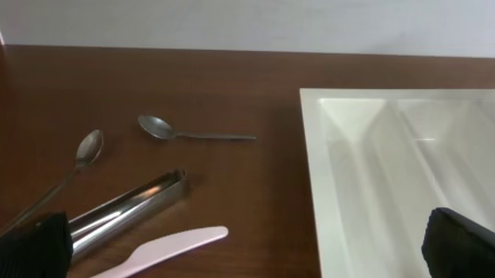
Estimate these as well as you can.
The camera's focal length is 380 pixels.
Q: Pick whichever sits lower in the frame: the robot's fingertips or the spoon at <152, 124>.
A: the robot's fingertips
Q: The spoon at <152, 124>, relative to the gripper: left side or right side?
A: left
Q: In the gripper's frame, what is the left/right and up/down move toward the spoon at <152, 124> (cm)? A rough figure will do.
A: left 11 centimetres and down 14 centimetres
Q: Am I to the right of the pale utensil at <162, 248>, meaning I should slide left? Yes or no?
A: yes
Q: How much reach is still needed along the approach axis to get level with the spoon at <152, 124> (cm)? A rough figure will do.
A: 29 centimetres
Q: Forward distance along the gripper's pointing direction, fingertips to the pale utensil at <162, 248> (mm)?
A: 139 millimetres
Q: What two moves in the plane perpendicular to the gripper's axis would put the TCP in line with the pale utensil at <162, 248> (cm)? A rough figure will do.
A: left 7 centimetres and down 16 centimetres
